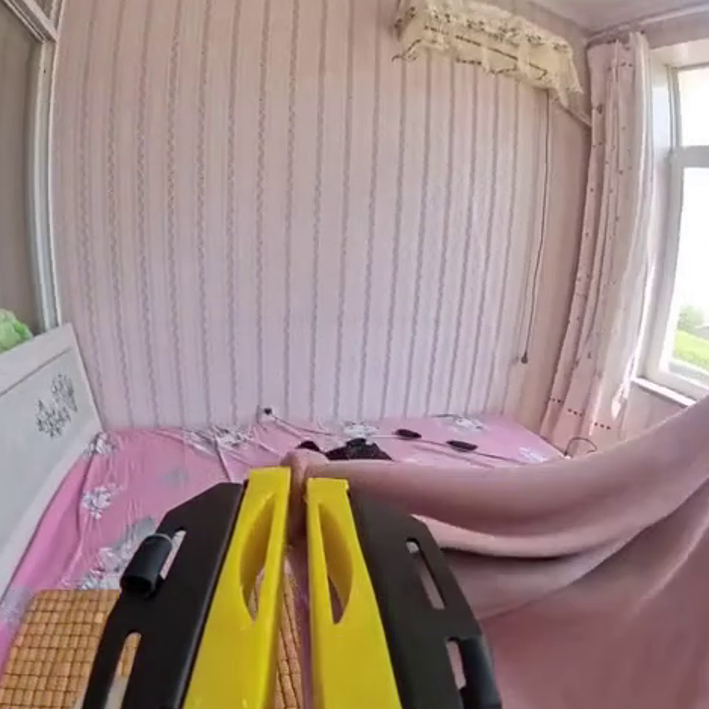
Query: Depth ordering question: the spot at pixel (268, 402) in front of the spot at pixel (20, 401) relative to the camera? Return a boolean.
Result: False
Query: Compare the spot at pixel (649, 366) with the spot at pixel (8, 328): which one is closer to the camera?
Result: The spot at pixel (8, 328)
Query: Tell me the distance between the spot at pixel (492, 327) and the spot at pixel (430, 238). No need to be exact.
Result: 0.7 m
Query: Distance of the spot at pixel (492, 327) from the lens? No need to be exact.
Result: 2.6 m
